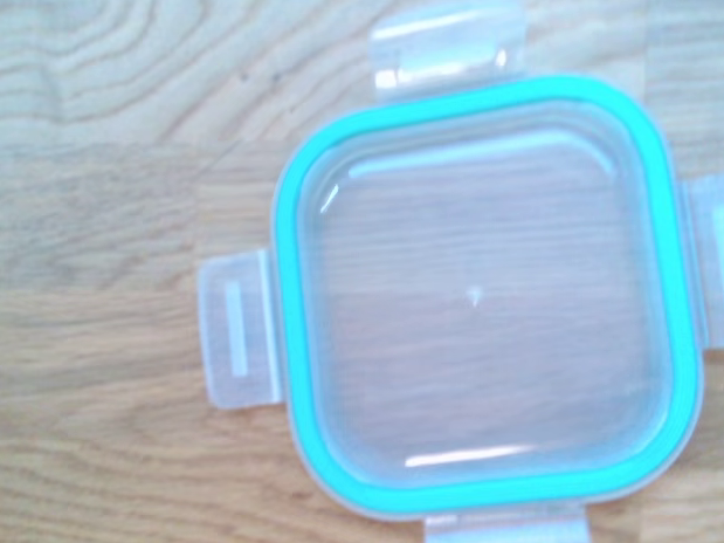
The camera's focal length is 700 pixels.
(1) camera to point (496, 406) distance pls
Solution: 22.3 centimeters.
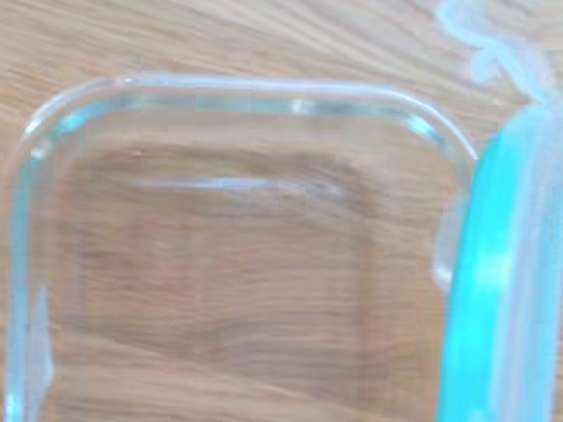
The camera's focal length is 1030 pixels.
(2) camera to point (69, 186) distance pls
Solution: 29.5 centimeters.
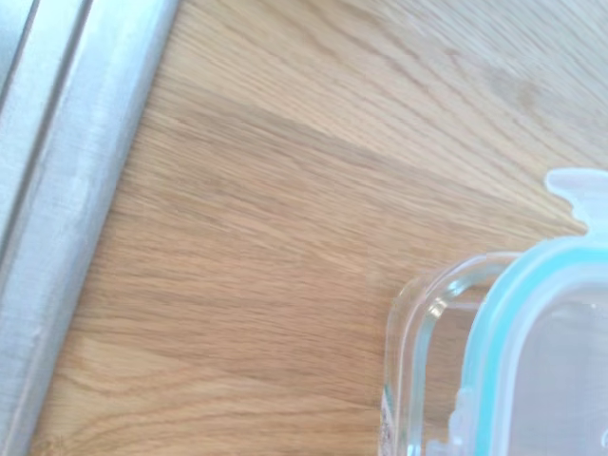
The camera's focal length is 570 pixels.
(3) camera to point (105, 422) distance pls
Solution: 21.2 centimeters.
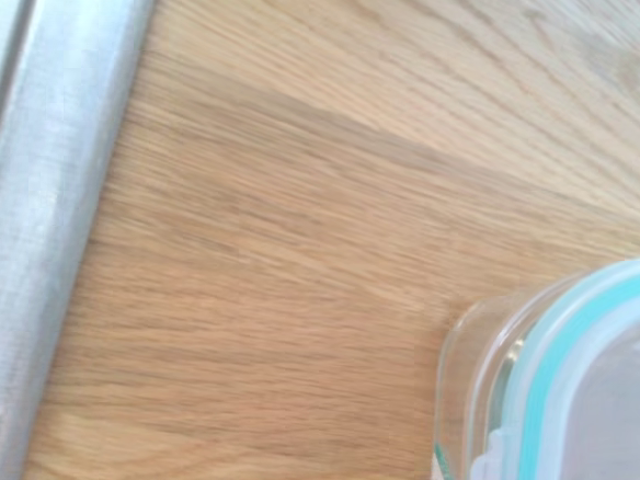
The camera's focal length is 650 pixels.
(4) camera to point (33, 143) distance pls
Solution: 16.1 centimeters.
